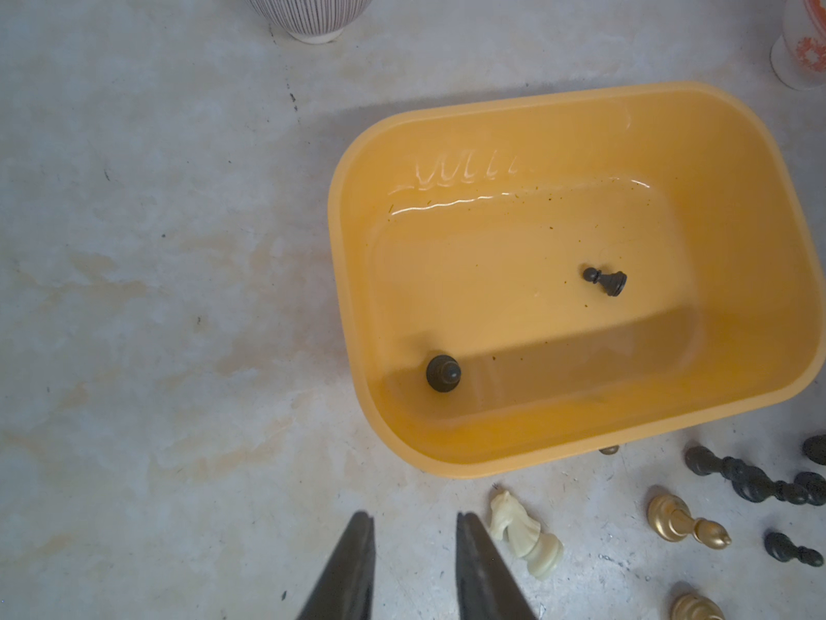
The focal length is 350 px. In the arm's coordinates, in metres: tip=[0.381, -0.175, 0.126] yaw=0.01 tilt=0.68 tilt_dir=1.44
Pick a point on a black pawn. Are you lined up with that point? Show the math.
Black pawn: pixel (780, 547)
Spot straight below the gripper: (382, 457)
Gap right in the picture ≈ 0.245 m
Gap up in the picture ≈ -0.054 m
Picture right, in the arm's axes = (cos(yaw), sin(yaw)) = (cos(0.01), sin(0.01)) = (1.000, 0.010)
Picture up, in the arm's axes = (-sin(yaw), cos(yaw)) = (-0.010, 1.000)
Move = gap right × picture right + gap up × picture up = 0.245 × (1.000, 0.010) + (-0.054) × (-0.010, 1.000) = (0.246, -0.052) m
Target = tip + move = (0.381, -0.175) + (0.246, -0.052) = (0.627, -0.227) m
Distance to move = √(0.246² + (-0.052)²) = 0.251 m
Lined up (within 0.02 m)? 0.251 ≥ 0.02, so no
